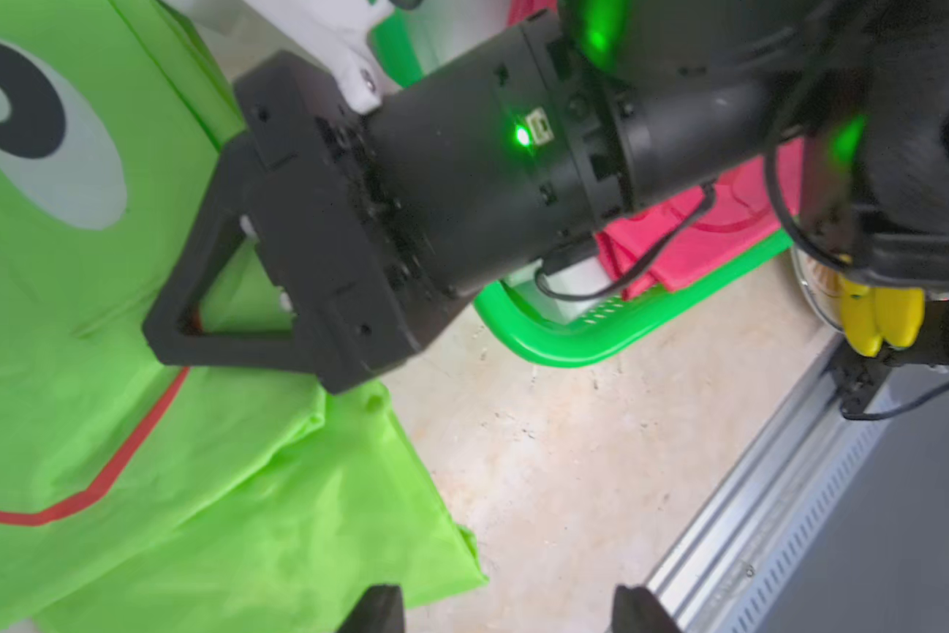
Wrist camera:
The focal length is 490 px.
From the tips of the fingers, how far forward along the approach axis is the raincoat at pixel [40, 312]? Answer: 7.1 cm
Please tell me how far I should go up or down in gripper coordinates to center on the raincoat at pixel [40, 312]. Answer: 2.2 cm up
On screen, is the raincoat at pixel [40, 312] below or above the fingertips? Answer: Above
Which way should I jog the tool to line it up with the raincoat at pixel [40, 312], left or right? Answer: Left
